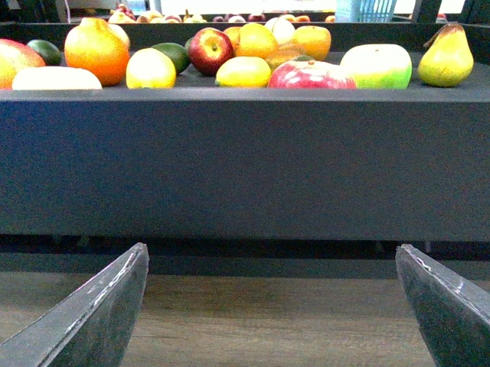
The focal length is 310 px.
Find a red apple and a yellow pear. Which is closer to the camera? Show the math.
Red apple: at (210, 50), depth ~ 50.7 cm
Yellow pear: at (446, 64), depth ~ 42.8 cm
Comparison: 42.8 < 50.7
Closer: yellow pear
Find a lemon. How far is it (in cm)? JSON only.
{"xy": [243, 72], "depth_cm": 40.4}
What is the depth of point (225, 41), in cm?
51.4
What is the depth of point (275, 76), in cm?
31.7
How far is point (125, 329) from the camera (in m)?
0.085
